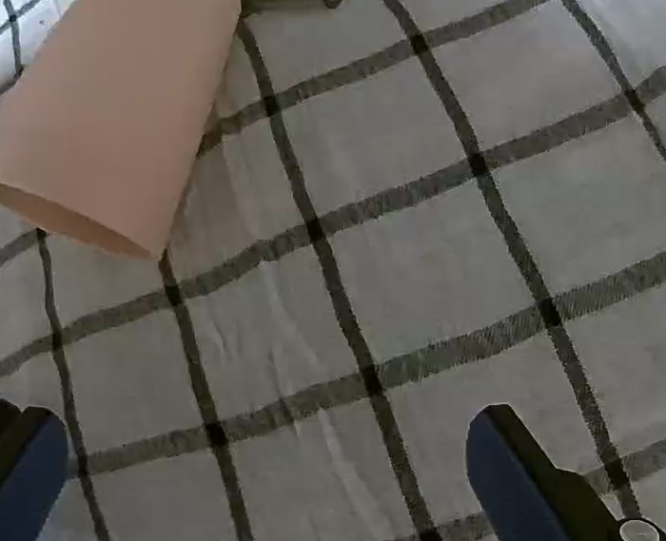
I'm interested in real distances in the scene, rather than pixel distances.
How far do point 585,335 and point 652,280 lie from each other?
0.088ft

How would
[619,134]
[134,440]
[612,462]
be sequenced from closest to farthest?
[612,462]
[619,134]
[134,440]

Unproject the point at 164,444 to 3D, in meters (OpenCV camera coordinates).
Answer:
(-0.057, 0.061, 0.191)

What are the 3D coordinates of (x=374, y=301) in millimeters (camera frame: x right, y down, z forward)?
(13, 10, 182)

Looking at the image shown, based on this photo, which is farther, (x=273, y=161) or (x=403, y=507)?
(x=273, y=161)

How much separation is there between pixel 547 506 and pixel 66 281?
0.20 metres

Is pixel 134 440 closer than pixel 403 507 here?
No

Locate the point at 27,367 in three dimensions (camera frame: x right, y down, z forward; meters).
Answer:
(-0.125, 0.041, 0.217)

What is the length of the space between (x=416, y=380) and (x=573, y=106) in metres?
0.10

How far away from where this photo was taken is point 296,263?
0.19 m

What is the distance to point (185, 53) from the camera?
0.18 meters

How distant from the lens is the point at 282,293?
192mm

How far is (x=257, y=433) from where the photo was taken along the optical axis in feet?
0.60

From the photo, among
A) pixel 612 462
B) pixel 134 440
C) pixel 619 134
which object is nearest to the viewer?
pixel 612 462

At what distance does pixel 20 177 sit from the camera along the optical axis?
149 millimetres

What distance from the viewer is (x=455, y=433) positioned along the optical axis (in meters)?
0.17

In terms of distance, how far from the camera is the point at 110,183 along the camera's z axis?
16.0 cm

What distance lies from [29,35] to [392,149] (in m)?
0.22

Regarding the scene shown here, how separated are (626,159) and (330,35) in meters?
0.12

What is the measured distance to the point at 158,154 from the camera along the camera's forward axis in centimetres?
17.4

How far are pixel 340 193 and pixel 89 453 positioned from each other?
0.13m

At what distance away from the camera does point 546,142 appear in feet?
0.58

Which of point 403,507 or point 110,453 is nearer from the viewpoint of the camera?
point 403,507
